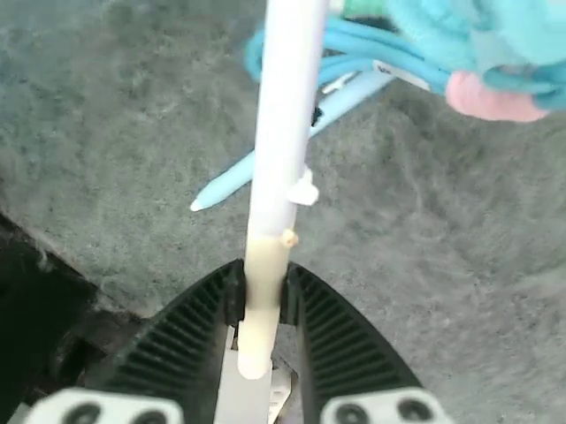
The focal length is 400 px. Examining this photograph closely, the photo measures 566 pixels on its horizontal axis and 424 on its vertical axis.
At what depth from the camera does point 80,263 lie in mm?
235

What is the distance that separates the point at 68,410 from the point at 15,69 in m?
0.170

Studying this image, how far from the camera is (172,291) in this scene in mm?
243

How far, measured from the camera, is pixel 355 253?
22.5cm

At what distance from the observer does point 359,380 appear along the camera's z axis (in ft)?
0.281

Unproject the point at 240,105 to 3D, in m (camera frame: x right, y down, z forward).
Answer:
(-0.018, -0.048, 0.188)

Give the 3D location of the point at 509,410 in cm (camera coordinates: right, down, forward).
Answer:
(16.6, 14.6, 28.8)

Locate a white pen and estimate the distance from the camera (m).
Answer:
[282,133], 0.103 m

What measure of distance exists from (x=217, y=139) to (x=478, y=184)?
0.435 ft

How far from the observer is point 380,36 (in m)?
0.155

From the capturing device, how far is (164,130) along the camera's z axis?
195 mm

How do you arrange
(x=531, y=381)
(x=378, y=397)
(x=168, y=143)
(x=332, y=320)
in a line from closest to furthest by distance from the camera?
(x=378, y=397) → (x=332, y=320) → (x=168, y=143) → (x=531, y=381)

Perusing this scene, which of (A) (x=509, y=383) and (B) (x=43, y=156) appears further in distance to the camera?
(A) (x=509, y=383)

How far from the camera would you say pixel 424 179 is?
0.666 ft

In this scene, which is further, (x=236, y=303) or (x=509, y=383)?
(x=509, y=383)

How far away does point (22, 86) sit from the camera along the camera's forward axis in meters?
0.187

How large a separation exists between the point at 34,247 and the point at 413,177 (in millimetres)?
212

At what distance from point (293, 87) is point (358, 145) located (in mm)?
103
